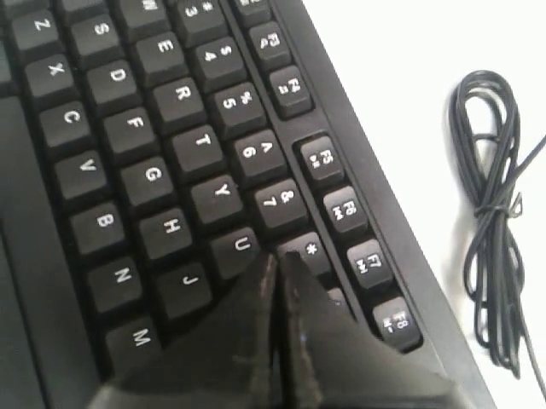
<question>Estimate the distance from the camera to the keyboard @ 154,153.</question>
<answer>about 14.4 centimetres</answer>
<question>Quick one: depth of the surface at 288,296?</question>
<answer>about 9.0 centimetres</answer>
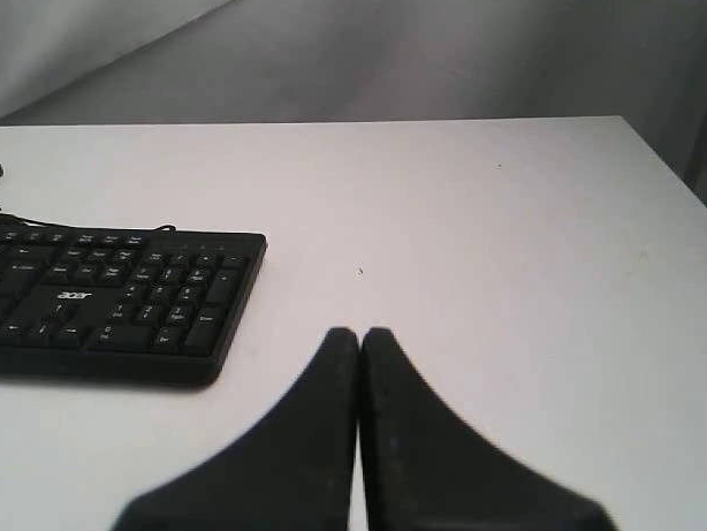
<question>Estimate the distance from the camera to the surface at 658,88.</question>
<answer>about 91.1 centimetres</answer>
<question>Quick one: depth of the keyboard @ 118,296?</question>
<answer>about 38.0 centimetres</answer>
